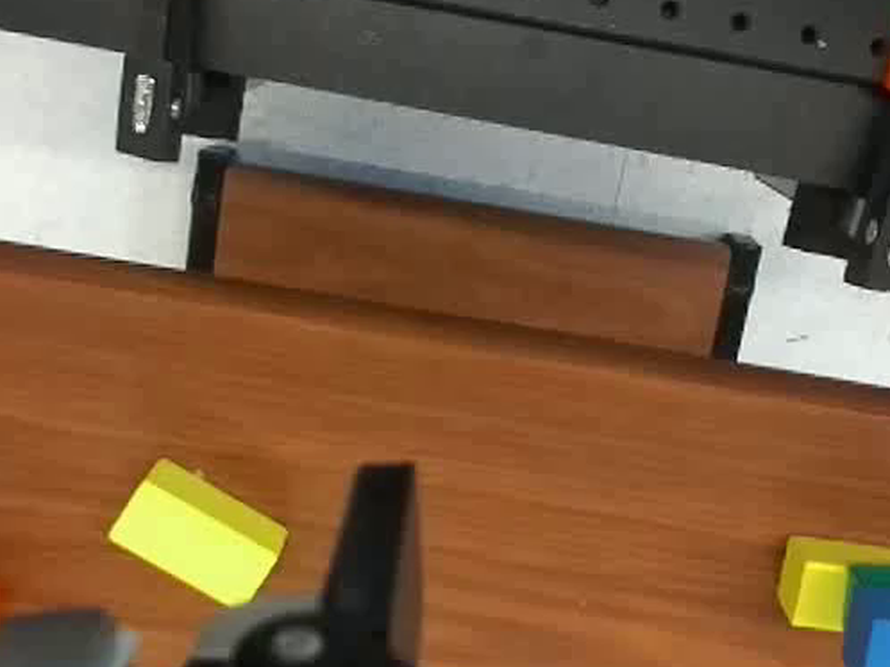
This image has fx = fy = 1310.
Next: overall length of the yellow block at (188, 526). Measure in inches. 2 in
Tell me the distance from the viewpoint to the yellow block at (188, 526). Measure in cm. 49 cm
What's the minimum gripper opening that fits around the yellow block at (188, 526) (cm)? 4 cm
